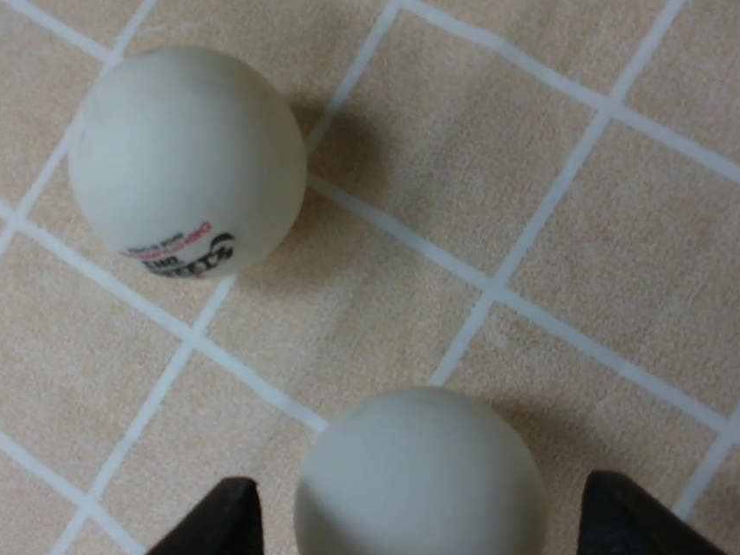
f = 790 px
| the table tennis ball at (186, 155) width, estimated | 3.9 centimetres |
